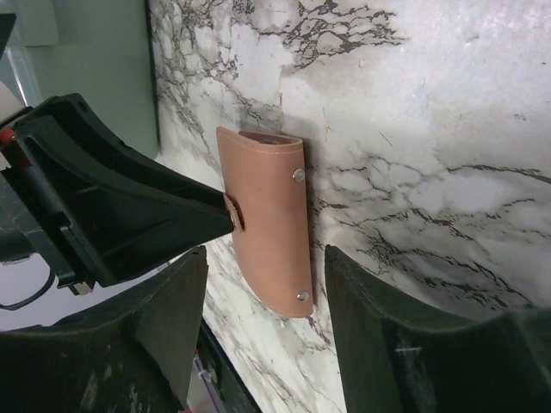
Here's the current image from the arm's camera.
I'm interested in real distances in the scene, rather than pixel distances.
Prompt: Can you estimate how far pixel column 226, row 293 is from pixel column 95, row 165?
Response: Roughly 0.221m.

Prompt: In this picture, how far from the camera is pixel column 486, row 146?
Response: Roughly 0.099m.

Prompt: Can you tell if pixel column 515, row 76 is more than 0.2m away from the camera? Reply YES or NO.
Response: NO.

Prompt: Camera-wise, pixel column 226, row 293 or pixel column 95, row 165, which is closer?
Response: Pixel column 95, row 165.

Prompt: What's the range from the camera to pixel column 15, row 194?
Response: Roughly 0.161m.

